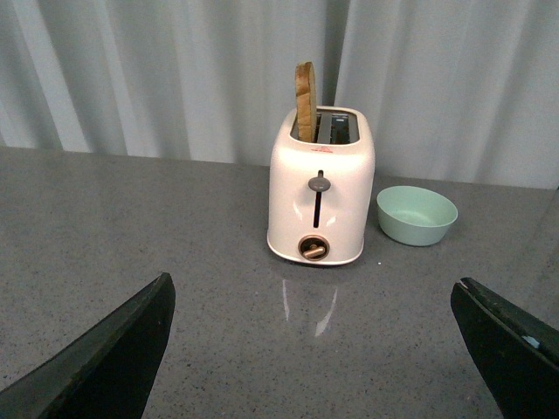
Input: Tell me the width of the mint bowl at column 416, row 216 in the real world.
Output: It's about 11.6 cm across.
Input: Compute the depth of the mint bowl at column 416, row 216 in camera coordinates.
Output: 59.0 cm.
